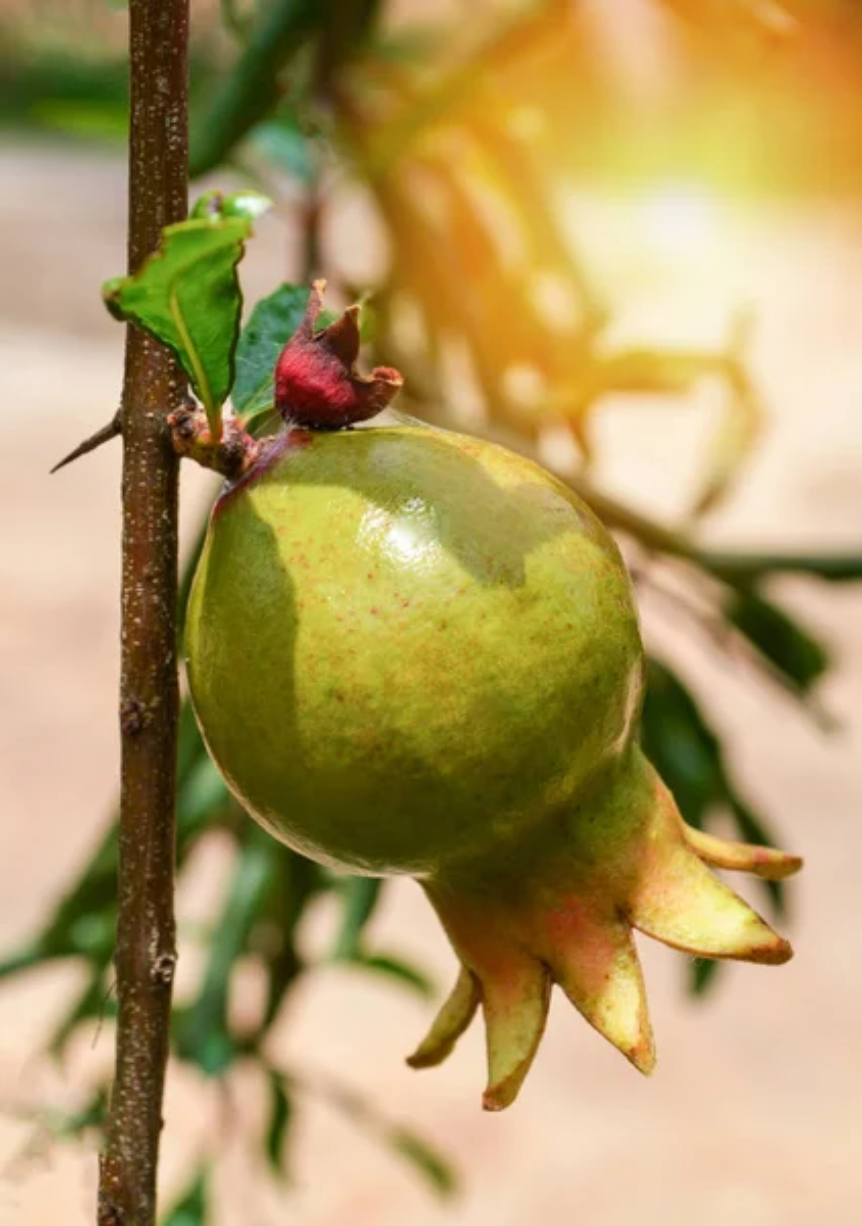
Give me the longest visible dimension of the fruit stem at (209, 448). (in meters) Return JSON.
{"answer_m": 0.012}
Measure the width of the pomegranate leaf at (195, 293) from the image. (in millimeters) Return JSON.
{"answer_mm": 16}
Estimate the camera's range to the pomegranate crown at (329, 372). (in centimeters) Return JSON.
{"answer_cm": 33.7}
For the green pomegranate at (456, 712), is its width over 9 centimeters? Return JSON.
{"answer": false}
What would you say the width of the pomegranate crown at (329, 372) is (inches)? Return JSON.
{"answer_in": 0.6}
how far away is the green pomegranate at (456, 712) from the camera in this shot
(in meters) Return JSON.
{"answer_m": 0.318}
